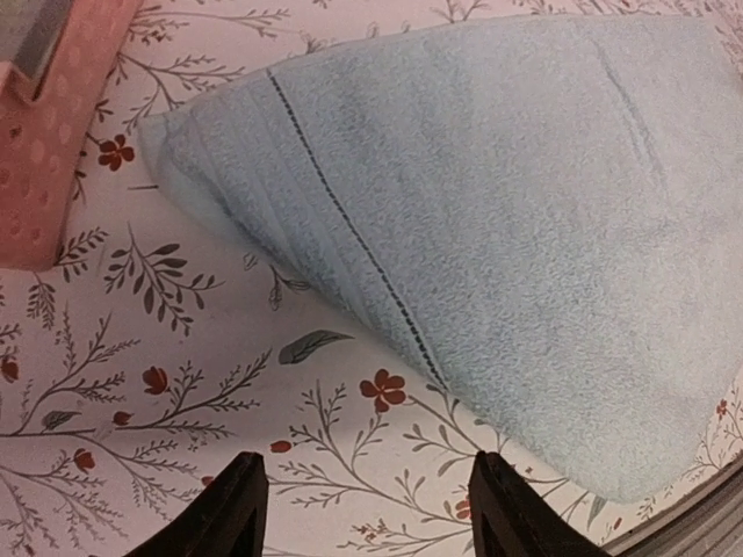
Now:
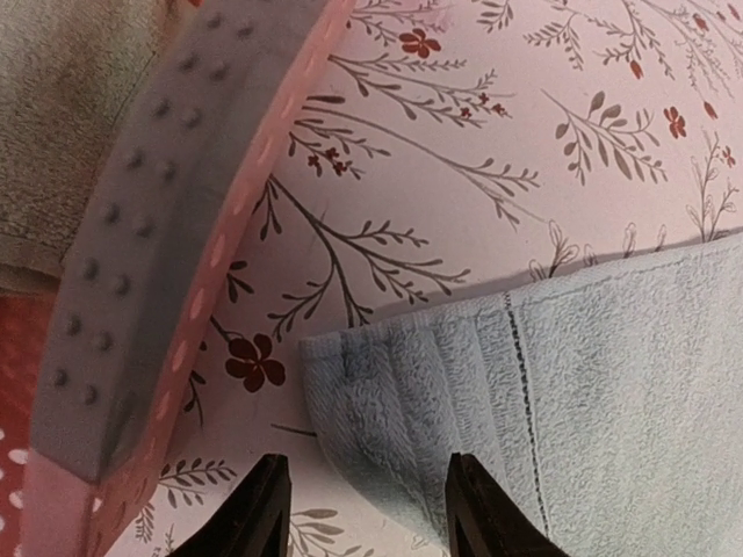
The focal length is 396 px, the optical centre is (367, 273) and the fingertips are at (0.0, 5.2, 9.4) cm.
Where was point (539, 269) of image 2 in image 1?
[295, 56]
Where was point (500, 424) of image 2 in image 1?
[277, 139]
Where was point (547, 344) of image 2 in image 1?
[304, 90]
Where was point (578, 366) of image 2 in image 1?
[341, 105]
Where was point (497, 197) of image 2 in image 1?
[259, 27]
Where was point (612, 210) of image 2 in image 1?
[353, 18]
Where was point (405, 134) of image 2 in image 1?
[198, 11]
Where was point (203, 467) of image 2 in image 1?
[86, 237]
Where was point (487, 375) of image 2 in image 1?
[261, 113]
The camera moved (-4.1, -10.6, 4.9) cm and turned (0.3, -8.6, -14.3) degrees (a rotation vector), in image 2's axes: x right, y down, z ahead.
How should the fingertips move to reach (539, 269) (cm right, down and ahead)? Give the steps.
Match in image 1: (295, 56)
Lens distortion: too large to triangulate
Estimated depth ≈ 12.6 cm
Right of the camera ≈ 5.8 cm
Down from the camera ≈ -0.1 cm
From the fingertips = (right, down, depth) - fingertips = (5.8, -0.1, 12.6) - (0.0, 5.2, 9.4) = (5.8, -5.3, 3.2) cm
Between the fingers? no
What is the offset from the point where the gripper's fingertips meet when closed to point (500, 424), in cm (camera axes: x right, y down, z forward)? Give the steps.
Match in image 1: (277, 139)
Lens distortion: large, but it has little effect on this depth
Without the rotation = (277, 139) rotated by (-0.3, 8.6, 14.3) degrees = (372, 133)
Shift in y = 133 - 424 = -291 px
Pixels from centre = 133 - 273 = -140 px
Depth = (focal length * move down - pixels from centre * move ahead) / shift = (396 * (-10.6) - (-140) * 4.9) / (-291) = (-4197.6 - (-686)) / (-291) = -3511.6 / (-291) = 12.1 cm
Right of the camera ≈ 4.5 cm
Down from the camera ≈ 5.1 cm
From the fingertips = (right, down, depth) - fingertips = (4.5, 5.1, 12.1) - (0.0, 5.2, 9.4) = (4.5, -0.1, 2.7) cm
Between the fingers? no
